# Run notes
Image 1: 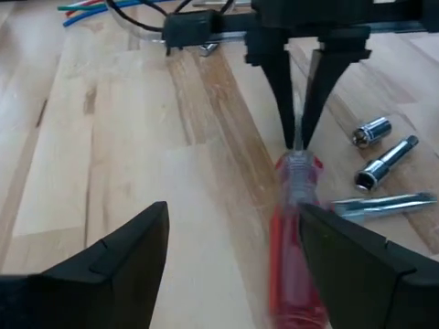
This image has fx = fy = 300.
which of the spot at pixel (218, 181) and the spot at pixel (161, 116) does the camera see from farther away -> The spot at pixel (161, 116)
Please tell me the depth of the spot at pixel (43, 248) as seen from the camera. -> Roughly 17.3 cm
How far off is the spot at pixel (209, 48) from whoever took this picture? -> Roughly 33.6 cm
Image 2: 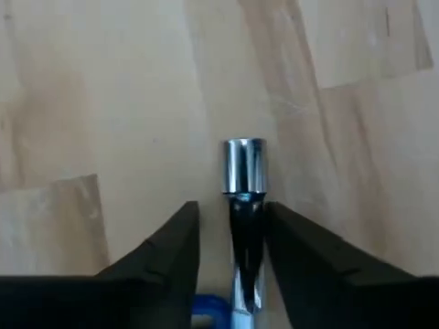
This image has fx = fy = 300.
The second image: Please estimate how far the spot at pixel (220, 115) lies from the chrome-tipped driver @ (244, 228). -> Roughly 3.8 cm
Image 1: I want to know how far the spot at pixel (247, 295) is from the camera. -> Roughly 15.8 cm
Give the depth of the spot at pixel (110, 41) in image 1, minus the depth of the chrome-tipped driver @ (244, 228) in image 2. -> 25.2 cm
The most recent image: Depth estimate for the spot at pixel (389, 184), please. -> Roughly 9.8 cm
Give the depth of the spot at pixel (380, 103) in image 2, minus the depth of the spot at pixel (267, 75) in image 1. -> -10.8 cm
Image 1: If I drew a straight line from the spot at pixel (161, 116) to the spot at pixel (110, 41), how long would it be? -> Roughly 15.9 cm
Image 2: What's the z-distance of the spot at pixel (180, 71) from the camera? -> Roughly 10.1 cm
